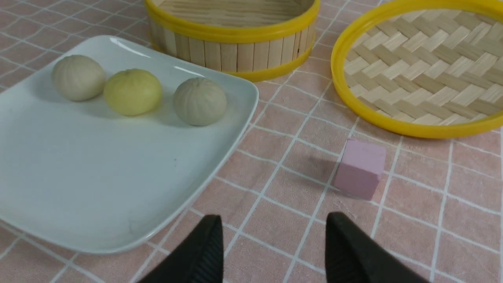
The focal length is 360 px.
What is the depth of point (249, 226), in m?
0.290
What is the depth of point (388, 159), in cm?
34.9
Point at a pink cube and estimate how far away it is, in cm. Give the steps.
Position in the image: (360, 169)
Opposite edges: (352, 194), (369, 143)
Span in pixels = sqrt((369 - 352)^2 + (194 - 143)^2) = 54 px
Actual span: about 4.7 cm
Distance = focal length * actual span / span in pixels = 360 * 4.7 / 54 = 31.3 cm
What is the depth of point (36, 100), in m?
0.378
